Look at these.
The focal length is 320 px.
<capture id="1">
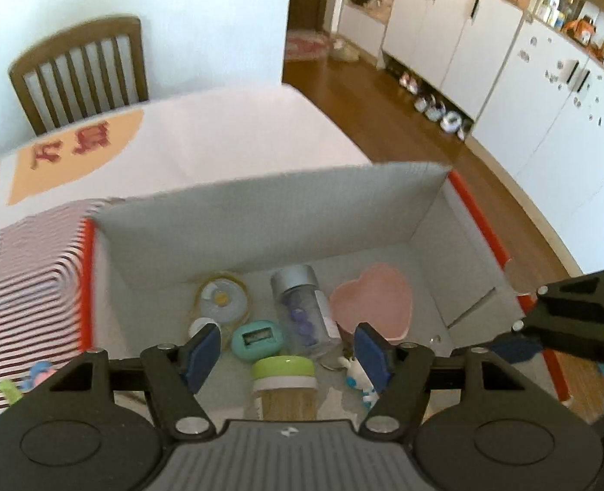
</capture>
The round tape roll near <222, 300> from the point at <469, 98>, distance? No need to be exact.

200 cm

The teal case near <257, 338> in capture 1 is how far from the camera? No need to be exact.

It's 23 cm away.

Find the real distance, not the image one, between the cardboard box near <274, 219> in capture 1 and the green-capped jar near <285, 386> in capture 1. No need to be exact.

~12 cm

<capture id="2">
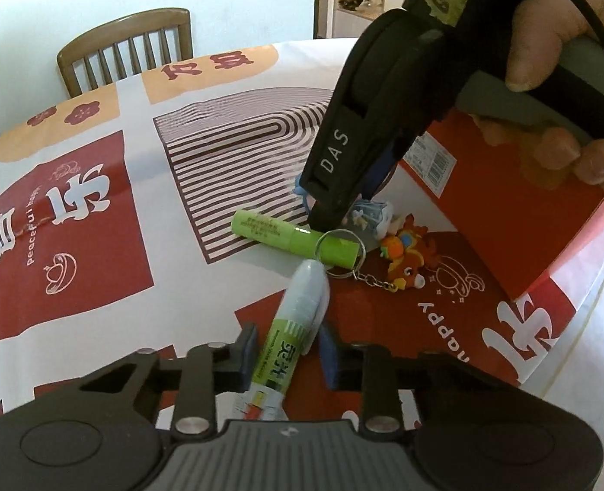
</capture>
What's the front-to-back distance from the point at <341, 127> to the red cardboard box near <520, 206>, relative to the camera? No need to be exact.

Looks like 6 cm.

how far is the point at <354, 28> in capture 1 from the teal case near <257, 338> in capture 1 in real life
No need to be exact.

I'd say 284 cm.

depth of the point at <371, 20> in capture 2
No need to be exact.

I'd estimate 218 cm.

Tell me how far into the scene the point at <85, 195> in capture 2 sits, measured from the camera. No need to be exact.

Roughly 22 cm from the viewpoint.

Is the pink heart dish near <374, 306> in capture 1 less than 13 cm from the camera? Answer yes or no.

no

